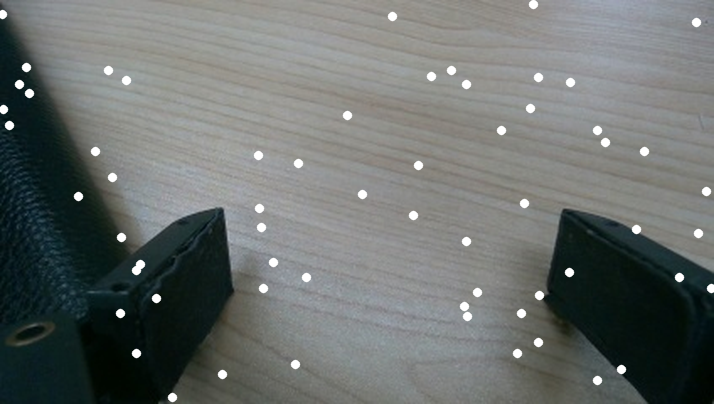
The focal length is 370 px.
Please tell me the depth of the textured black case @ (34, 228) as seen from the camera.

8.4 cm

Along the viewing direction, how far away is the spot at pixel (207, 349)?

9.0 cm

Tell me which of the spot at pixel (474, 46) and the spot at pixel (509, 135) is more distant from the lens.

the spot at pixel (474, 46)

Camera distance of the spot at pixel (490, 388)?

8.6 cm

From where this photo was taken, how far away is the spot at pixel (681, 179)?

11.2 cm

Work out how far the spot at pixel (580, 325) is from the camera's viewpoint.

7.7 cm

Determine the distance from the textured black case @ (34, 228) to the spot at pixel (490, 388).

11.2 cm

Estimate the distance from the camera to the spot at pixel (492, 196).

11.0 cm

